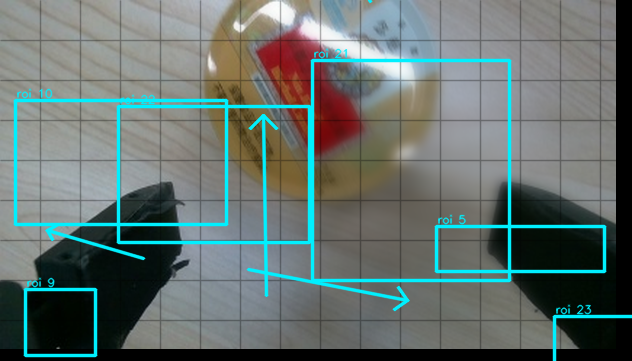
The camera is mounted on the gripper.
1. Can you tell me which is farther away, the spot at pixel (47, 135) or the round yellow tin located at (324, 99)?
The spot at pixel (47, 135).
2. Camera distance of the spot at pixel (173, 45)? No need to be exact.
Roughly 4 in from the viewpoint.
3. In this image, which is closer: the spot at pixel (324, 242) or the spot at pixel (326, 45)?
The spot at pixel (326, 45) is nearer.
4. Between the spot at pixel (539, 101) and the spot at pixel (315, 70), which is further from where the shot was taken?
The more distant is the spot at pixel (539, 101).
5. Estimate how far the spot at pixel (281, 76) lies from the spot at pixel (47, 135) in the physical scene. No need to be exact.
They're about 4 in apart.
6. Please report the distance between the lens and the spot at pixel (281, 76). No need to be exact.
The depth is 4 in.
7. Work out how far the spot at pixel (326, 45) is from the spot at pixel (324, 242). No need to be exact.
I'd say 3 in.
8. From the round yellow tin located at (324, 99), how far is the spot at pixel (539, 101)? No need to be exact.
Somewhere around 3 in.
